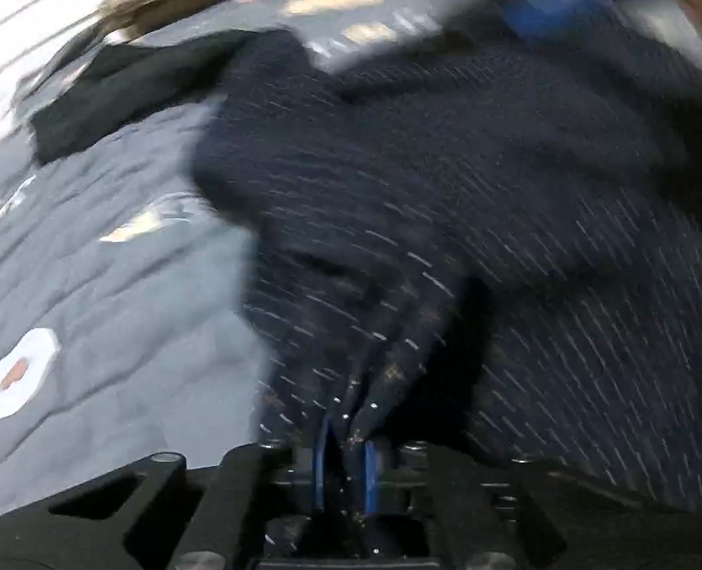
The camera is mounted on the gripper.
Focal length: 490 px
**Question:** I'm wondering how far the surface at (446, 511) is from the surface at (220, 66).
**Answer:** 0.560 m

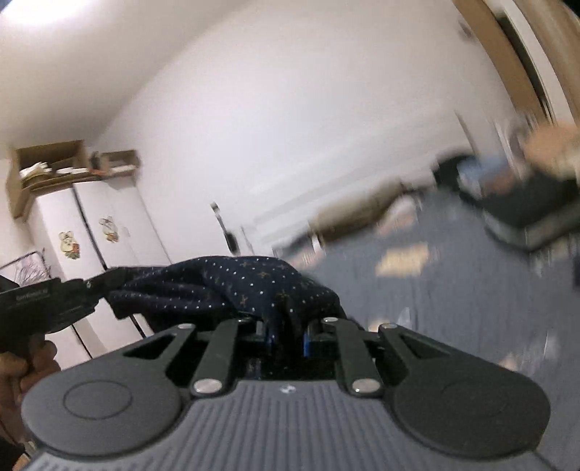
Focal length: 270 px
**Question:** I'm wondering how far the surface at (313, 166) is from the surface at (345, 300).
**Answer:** 1.245 m

